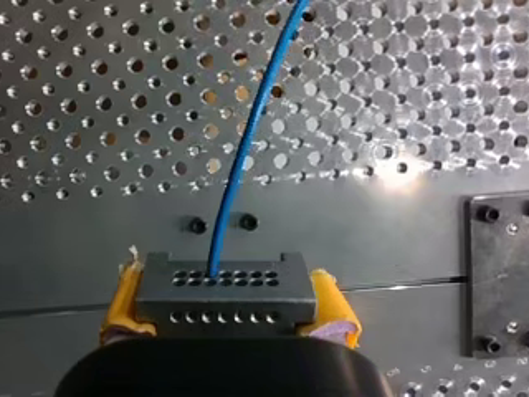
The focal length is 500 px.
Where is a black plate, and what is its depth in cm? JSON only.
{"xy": [511, 277], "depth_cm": 29.7}
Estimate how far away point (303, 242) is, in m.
0.298
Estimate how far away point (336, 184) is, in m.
0.294
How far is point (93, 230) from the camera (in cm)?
29.6
